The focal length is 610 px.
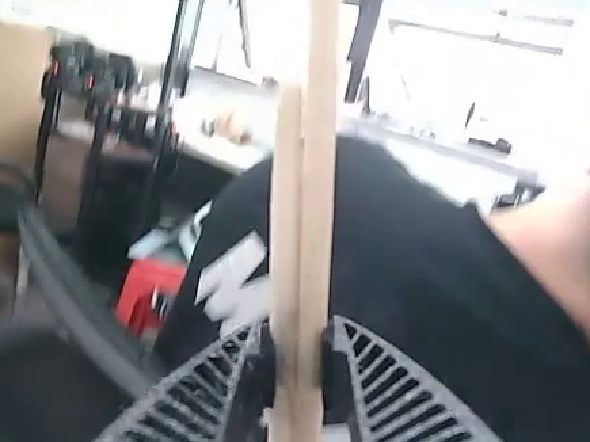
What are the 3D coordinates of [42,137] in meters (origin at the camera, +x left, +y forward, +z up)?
(0.704, 1.781, 0.233)

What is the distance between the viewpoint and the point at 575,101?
1747 millimetres

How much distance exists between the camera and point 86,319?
0.428 meters

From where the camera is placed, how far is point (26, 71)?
1.779 meters

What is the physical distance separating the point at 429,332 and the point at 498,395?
5.0cm

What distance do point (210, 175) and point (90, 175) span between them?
321 millimetres

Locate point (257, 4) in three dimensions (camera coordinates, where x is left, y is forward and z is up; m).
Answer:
(0.101, 1.678, 0.583)

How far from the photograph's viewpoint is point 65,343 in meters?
0.570

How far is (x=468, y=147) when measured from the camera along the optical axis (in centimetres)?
180.5

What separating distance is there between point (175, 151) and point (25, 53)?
0.522 m

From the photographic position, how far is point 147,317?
4.189 feet

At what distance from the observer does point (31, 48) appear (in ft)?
5.817

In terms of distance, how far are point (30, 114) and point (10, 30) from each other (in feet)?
0.750

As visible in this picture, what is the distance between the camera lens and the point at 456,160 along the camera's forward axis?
71.80 inches

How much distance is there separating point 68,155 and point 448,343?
5.220 feet

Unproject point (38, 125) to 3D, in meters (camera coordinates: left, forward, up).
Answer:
(0.735, 1.830, 0.275)

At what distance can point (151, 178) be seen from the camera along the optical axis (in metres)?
1.682
